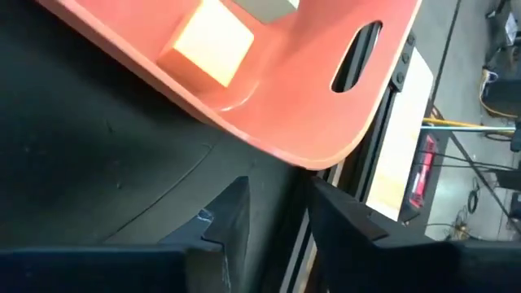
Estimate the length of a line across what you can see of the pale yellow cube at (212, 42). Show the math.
Real size ≈ 3.7 cm
Endpoints: (187, 80), (232, 15)
Apparent size = √((232 - 187)² + (80 - 15)²) = 79 px
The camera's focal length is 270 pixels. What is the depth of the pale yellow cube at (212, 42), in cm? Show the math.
Depth = focal length · real size / apparent size = 270 · 3.7 / 79 = 12.6 cm
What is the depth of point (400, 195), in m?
0.311
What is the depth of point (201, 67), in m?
0.116
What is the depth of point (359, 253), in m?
0.068
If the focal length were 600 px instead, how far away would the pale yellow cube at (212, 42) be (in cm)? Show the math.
Depth = focal length · real size / apparent size = 600 · 3.7 / 79 = 28.1 cm
